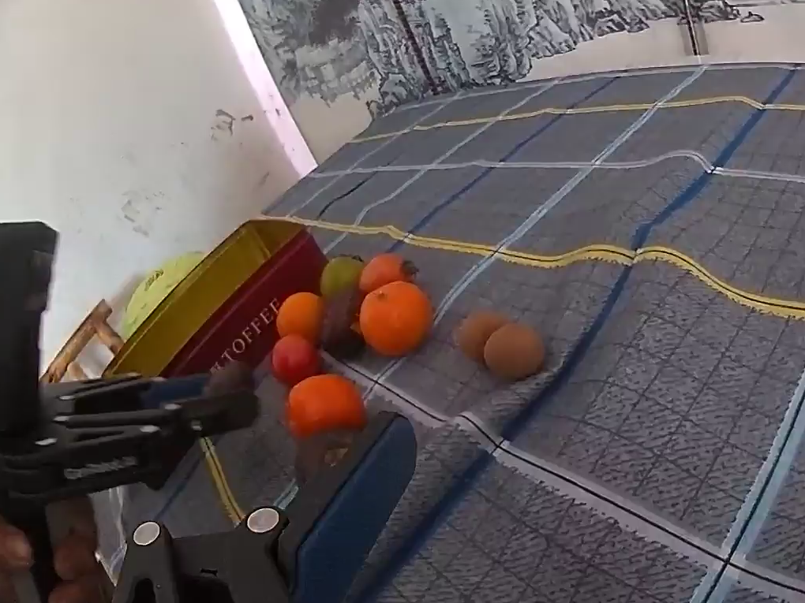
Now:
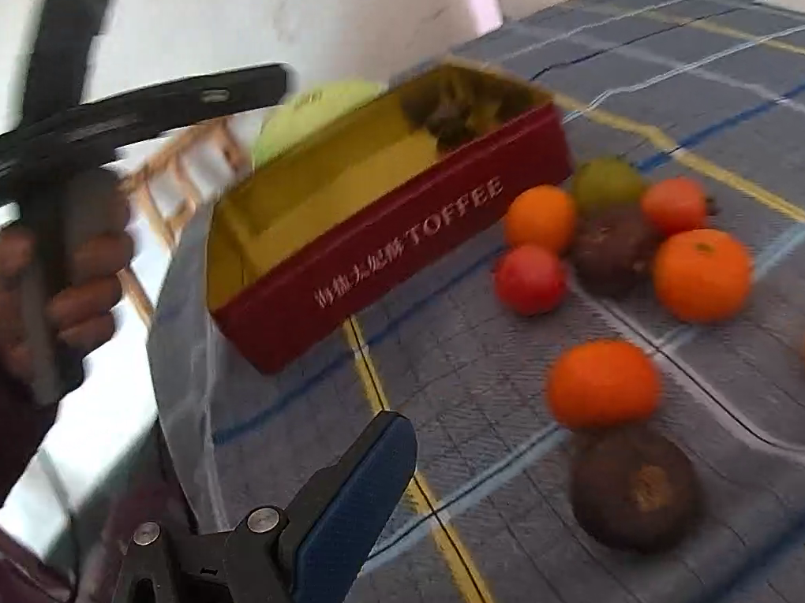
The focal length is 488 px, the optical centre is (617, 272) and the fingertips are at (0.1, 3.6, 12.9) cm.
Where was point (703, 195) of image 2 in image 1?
[402, 261]
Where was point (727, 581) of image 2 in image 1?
[420, 529]
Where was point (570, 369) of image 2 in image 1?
[294, 400]
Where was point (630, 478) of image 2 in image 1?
[325, 455]
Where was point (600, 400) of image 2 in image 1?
[313, 415]
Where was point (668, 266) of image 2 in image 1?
[364, 317]
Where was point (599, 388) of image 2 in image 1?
[312, 407]
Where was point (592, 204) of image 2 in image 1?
[330, 294]
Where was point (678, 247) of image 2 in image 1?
[368, 301]
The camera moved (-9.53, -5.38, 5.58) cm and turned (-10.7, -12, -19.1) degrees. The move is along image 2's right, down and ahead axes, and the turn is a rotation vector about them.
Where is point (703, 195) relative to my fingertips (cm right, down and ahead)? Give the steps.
Match in image 1: (402, 261)
Lens distortion: too large to triangulate
Estimated depth ≈ 22.2 cm
Right of the camera = (x − centre x) × depth / focal length = (703 − 617) × 22.2 / 488 = 3.9 cm
Down from the camera = (y − centre y) × depth / focal length = (195 − 272) × 22.2 / 488 = -3.5 cm
From the fingertips = (right, down, depth) − fingertips = (3.9, -3.5, 22.2) − (0.1, 3.6, 12.9) = (3.8, -7.1, 9.3) cm
Is that point where the fingertips would close? no
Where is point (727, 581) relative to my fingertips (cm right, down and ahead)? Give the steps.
Match in image 1: (420, 529)
Lens distortion: too large to triangulate
Estimated depth ≈ 12.5 cm
Right of the camera ≈ 3.4 cm
Down from the camera ≈ 9.5 cm
From the fingertips = (right, down, depth) − fingertips = (3.4, 9.5, 12.5) − (0.1, 3.6, 12.9) = (3.3, 5.9, -0.4) cm
Is that point where the fingertips would close? no
